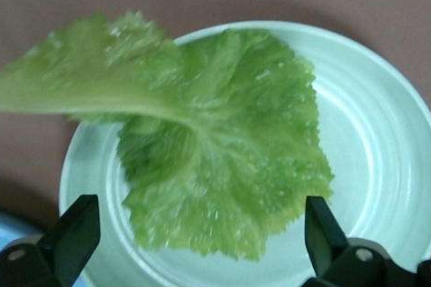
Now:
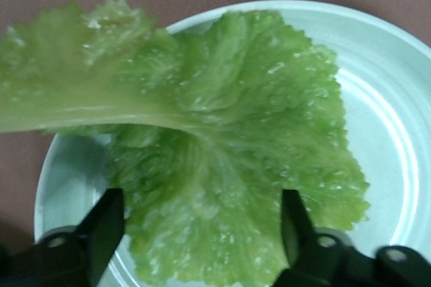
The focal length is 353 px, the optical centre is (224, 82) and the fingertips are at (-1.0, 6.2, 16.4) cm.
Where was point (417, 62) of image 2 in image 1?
[384, 77]
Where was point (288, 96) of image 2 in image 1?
[271, 99]
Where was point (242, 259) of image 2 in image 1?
[224, 232]
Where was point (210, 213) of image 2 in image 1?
[200, 193]
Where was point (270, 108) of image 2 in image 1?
[256, 108]
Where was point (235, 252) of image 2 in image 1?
[219, 225]
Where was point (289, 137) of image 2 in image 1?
[270, 134]
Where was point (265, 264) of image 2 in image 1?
[243, 237]
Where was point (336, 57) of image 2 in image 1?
[314, 68]
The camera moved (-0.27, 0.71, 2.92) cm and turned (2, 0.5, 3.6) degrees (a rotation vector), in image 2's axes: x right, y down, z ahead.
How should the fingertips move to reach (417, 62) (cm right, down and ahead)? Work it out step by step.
In image 1: (384, 77)
Lens distortion: small
Corrected for the turn = (384, 77) rotated by (-2, -0.5, -3.6) degrees = (380, 79)
Parallax in x = 380 − 417 = -37 px
Pixels from centre = 380 − 224 = 156 px
Depth = (focal length × move right − pixels from centre × move ahead) / parallax = (353 × (-0.27) − 156 × 2.92) / (-37) = (-95.31 − 455.52) / (-37) = -550.83 / (-37) = 14.9 cm
Right of the camera = (x − centre x) × depth / focal length = (417 − 224) × 14.9 / 353 = 8.1 cm
Down from the camera = (y − centre y) × depth / focal length = (62 − 82) × 14.9 / 353 = -0.8 cm
Offset = (right, down, depth) − fingertips = (8.1, -0.8, 14.9) − (-1.0, 6.2, 16.4) = (9.1, -7.0, -1.5) cm
Between the fingers? no
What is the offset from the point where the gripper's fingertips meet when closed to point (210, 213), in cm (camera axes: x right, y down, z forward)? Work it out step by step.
In image 1: (200, 193)
Lens distortion: small
Corrected for the turn = (200, 193) rotated by (-2, -0.5, -3.6) degrees = (204, 208)
Parallax in x = 204 − 210 = -6 px, too small to triangulate
Depth by eye ≈ 14.9 cm
Right of the camera = (x − centre x) × depth / focal length = (210 − 224) × 14.9 / 353 = -0.6 cm
Down from the camera = (y − centre y) × depth / focal length = (213 − 82) × 14.9 / 353 = 5.5 cm
Offset = (right, down, depth) − fingertips = (-0.6, 5.5, 14.9) − (-1.0, 6.2, 16.4) = (0.4, -0.7, -1.5) cm
Between the fingers? yes
